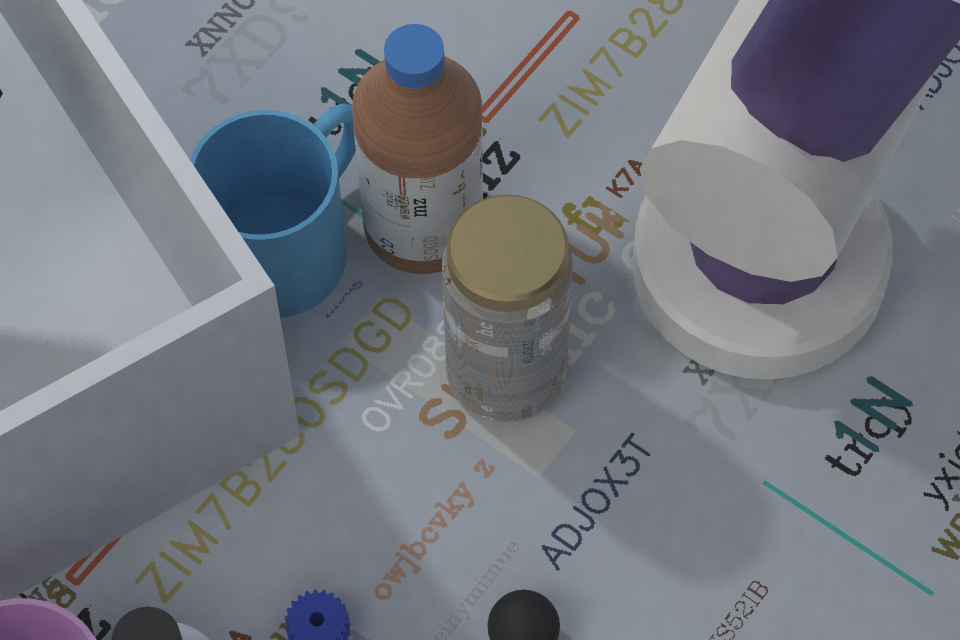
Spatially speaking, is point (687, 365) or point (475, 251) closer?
point (475, 251)

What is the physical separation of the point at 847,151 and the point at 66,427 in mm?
392

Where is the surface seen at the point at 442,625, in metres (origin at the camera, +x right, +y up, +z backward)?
(-0.019, -0.158, -1.246)

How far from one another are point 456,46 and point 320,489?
0.290m

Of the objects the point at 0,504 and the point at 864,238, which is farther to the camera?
the point at 864,238

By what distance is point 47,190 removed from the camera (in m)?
1.364

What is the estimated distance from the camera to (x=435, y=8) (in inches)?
56.04

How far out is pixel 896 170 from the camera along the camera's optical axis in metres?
1.371

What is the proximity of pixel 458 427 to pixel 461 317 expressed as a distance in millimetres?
109

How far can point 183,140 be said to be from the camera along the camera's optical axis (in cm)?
138.2

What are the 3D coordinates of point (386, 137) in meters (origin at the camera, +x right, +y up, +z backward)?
(-0.048, 0.093, -1.231)

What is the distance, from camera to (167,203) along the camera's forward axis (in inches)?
48.46

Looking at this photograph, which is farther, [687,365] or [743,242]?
[687,365]

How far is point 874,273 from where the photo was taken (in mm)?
1300

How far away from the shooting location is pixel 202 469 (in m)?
1.261

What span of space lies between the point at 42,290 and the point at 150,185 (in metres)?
0.123

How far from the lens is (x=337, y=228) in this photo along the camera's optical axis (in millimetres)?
1296
